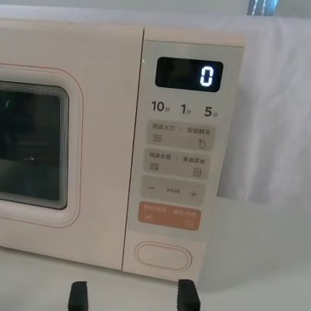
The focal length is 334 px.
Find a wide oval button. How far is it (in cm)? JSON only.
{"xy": [159, 254], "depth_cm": 33.6}
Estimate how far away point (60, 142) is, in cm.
32.2
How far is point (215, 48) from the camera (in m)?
0.26
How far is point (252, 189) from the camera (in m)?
0.65
